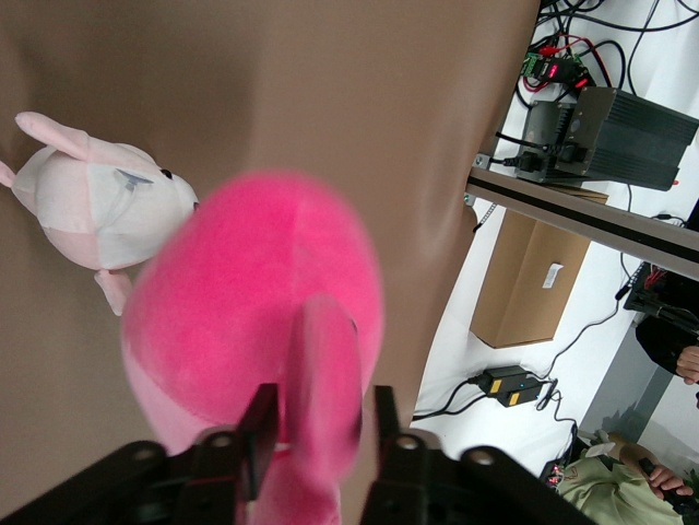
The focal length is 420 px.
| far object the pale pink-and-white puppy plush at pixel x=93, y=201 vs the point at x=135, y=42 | point at x=135, y=42 |
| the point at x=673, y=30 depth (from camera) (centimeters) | 73.7 |
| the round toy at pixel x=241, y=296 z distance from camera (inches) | 7.4 |
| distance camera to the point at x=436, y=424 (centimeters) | 87.8 |
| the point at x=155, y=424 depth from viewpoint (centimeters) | 19.3 |
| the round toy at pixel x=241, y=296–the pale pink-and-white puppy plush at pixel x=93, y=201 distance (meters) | 0.178 |
